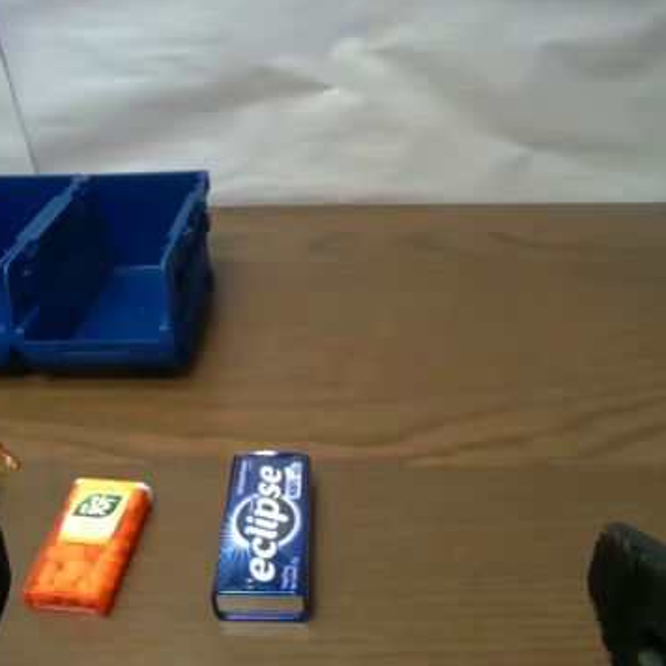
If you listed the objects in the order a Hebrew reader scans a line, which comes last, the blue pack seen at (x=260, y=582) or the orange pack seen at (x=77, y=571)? the orange pack
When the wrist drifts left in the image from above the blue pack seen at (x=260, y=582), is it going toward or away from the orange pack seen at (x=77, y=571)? toward
